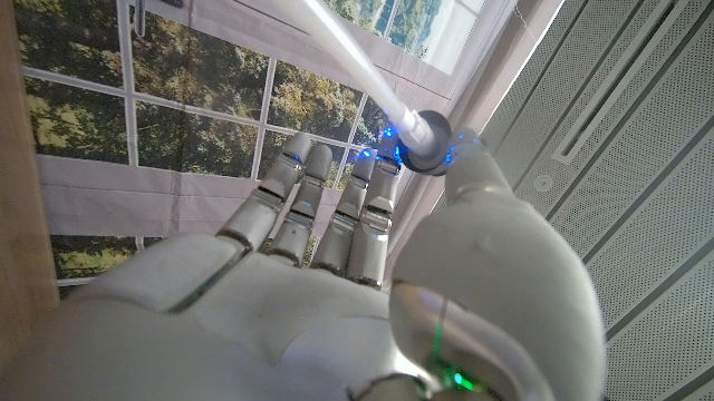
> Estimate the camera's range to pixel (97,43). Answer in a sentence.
Its depth is about 0.348 m.
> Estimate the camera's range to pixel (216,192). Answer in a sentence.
Its depth is about 0.527 m.
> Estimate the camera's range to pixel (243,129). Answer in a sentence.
Its depth is about 0.484 m.
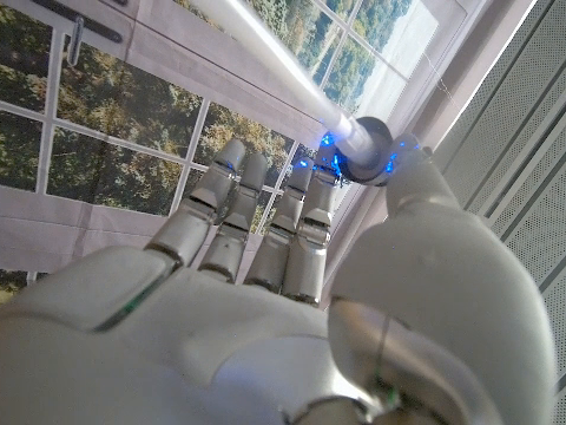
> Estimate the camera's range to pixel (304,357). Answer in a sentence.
Its depth is about 0.064 m.
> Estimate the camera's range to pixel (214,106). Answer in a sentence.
Its depth is about 0.487 m.
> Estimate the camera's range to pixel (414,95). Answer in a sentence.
Its depth is about 0.623 m.
